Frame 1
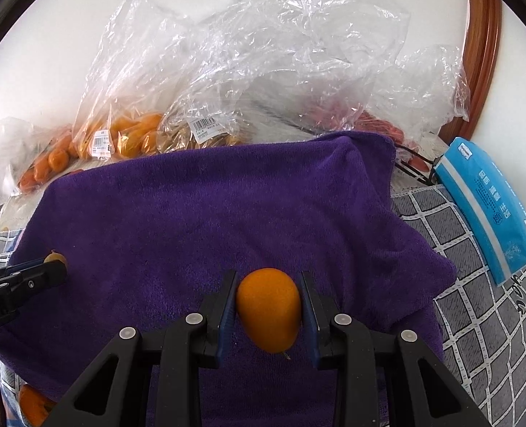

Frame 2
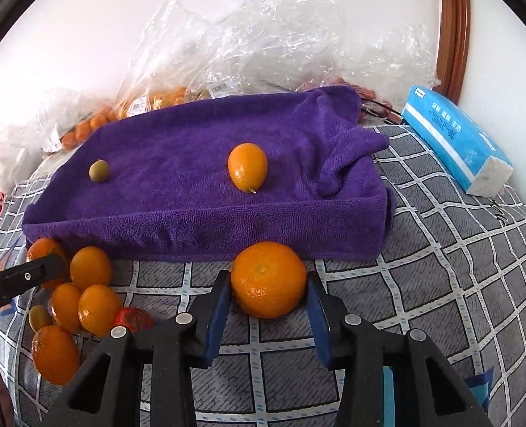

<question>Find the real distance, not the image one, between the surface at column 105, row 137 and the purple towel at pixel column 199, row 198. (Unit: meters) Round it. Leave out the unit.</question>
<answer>0.22</answer>
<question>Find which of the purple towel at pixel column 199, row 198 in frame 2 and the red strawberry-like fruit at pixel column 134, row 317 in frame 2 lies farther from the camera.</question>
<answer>purple towel</answer>
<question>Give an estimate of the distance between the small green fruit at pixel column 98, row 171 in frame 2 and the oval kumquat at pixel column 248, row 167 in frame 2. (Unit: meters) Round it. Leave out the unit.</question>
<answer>0.17</answer>
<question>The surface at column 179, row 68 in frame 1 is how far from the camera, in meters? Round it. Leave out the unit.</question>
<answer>0.22</answer>
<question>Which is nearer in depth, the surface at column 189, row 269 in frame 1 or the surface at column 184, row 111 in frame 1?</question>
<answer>surface at column 189, row 269 in frame 1</answer>
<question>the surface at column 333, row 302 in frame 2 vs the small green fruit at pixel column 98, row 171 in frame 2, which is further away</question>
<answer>small green fruit at pixel column 98, row 171 in frame 2</answer>
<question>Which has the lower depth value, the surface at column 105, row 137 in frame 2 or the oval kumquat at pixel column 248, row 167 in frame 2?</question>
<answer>oval kumquat at pixel column 248, row 167 in frame 2</answer>
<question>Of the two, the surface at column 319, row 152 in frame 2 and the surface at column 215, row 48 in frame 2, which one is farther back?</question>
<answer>surface at column 215, row 48 in frame 2</answer>
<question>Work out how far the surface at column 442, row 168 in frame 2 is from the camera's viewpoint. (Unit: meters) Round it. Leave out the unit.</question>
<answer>0.17</answer>
